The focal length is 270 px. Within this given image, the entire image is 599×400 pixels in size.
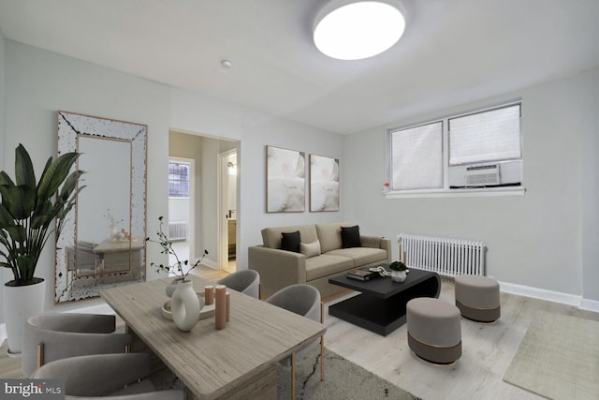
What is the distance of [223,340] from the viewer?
4.07 feet

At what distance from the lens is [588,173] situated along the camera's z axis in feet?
10.1

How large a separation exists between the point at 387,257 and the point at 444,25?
3.10 metres

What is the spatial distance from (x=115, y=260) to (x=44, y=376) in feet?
7.89

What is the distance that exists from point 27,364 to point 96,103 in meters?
2.69

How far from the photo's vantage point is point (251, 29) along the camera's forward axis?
231 centimetres

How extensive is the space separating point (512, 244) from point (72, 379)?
4607 millimetres

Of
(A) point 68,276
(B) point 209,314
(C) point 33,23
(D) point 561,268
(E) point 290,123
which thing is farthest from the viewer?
(E) point 290,123

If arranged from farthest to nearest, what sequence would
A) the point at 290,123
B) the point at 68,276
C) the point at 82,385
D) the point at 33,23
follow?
the point at 290,123 > the point at 68,276 > the point at 33,23 > the point at 82,385

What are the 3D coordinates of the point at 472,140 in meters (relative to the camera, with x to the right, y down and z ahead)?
(2.67, -0.93, 4.12)

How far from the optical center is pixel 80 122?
2.82m

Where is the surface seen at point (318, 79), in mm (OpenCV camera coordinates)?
(232, -1460, 3225)

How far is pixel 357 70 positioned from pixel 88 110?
2973 mm

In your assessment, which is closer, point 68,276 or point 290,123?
point 68,276

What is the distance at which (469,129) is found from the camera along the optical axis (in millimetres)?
4141

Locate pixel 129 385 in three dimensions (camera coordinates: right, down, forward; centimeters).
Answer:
(-84, 92, 132)

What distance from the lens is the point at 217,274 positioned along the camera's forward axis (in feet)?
15.8

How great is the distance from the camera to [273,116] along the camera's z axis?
4574 millimetres

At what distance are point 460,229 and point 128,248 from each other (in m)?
4.59

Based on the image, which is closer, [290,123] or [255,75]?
[255,75]

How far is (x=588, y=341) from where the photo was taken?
7.61 feet

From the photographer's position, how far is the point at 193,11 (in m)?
2.11
